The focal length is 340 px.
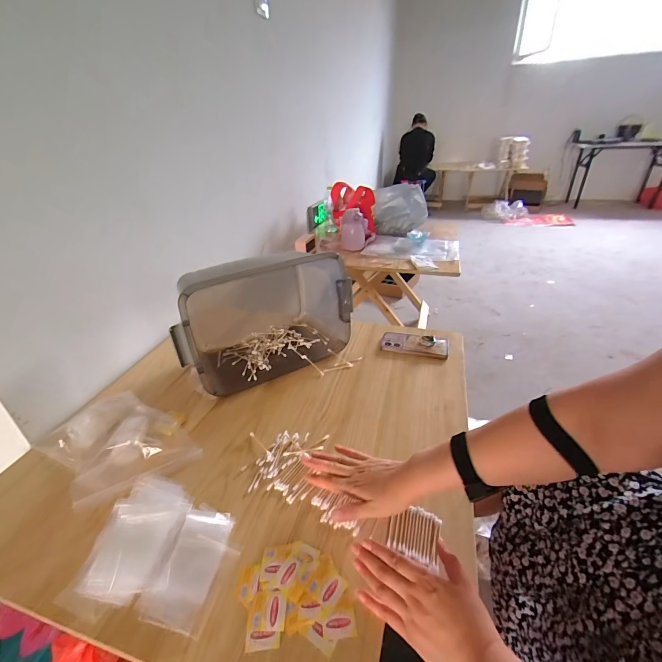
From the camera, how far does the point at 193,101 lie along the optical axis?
1.62 m

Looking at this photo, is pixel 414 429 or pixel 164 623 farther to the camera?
pixel 414 429

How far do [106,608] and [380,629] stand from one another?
329 mm

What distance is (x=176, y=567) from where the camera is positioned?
444mm

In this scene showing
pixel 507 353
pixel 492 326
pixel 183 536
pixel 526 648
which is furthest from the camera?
pixel 492 326

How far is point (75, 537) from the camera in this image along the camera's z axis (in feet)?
1.61

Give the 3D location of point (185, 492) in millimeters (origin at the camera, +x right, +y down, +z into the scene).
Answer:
(-229, 254, 541)

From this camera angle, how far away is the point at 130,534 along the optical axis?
467 millimetres

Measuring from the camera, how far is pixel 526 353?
179.3 cm

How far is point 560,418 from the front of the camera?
0.35 meters

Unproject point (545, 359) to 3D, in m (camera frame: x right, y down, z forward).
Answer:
(1.089, 0.144, 1.751)

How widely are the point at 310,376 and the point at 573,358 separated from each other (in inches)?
63.20

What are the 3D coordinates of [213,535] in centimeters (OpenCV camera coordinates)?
(-16.4, 28.5, 48.2)

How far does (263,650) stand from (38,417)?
1.871ft

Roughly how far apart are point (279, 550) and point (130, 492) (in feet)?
0.83

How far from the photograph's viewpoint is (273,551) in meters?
0.47

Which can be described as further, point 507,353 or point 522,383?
point 507,353

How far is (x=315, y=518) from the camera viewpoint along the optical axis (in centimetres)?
51.0

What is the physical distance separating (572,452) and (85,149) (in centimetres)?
208.2

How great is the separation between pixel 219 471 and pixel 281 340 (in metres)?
0.38

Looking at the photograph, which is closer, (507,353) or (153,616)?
(153,616)

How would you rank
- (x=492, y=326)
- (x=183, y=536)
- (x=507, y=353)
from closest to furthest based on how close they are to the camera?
(x=183, y=536) → (x=507, y=353) → (x=492, y=326)

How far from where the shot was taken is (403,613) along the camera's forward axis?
15.22 inches
